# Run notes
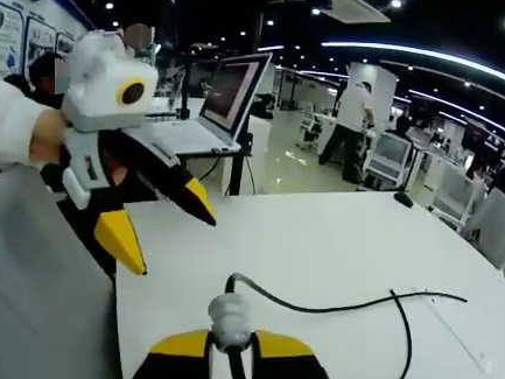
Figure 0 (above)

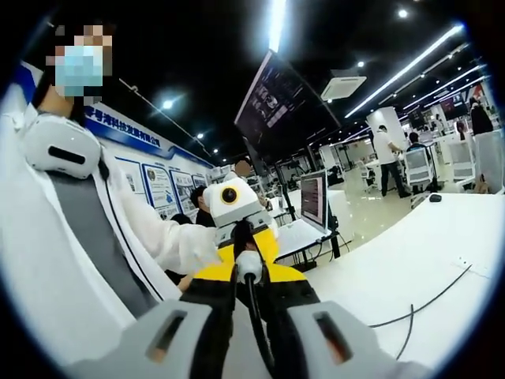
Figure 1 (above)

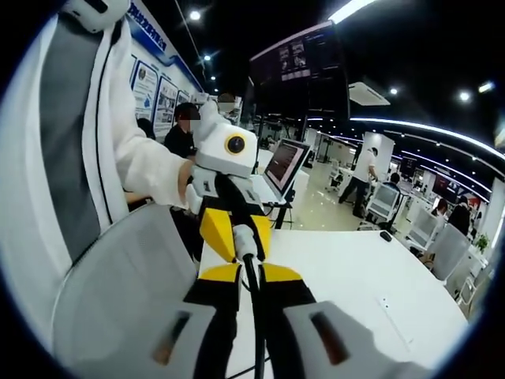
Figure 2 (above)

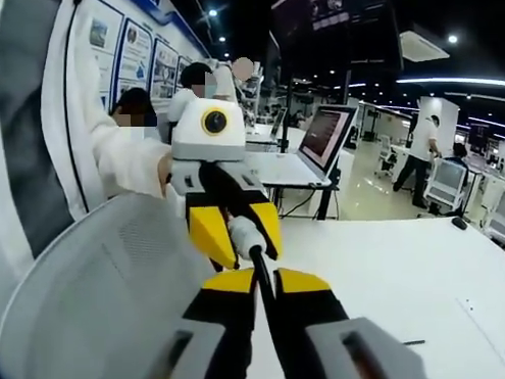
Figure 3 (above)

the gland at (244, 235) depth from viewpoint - 5.3 inches
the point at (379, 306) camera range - 13.7 inches
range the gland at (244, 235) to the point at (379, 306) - 16.2 inches
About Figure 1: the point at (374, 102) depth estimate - 155.8 inches
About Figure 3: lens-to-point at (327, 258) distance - 20.2 inches
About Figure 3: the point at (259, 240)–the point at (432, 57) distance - 153.5 inches
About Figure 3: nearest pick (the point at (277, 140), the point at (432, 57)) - the point at (277, 140)
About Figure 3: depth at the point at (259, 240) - 5.2 inches
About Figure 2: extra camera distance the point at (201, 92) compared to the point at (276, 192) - 126.1 inches
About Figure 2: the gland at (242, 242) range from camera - 5.0 inches
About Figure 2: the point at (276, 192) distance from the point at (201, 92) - 175.9 inches
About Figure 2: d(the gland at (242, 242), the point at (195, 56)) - 148.2 inches
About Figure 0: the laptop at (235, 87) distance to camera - 24.7 inches
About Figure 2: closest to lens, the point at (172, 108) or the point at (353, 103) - the point at (172, 108)
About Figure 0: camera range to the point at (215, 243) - 19.0 inches
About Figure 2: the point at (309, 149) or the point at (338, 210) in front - the point at (309, 149)
